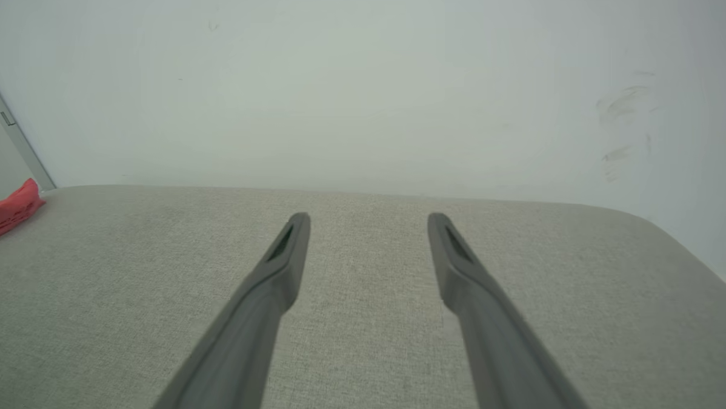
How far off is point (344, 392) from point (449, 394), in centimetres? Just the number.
7.4
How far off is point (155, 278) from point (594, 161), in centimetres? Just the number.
72.8
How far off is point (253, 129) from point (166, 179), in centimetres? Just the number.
30.0
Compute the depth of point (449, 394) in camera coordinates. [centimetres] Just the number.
20.5
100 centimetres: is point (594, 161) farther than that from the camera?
no
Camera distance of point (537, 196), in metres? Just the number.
0.607
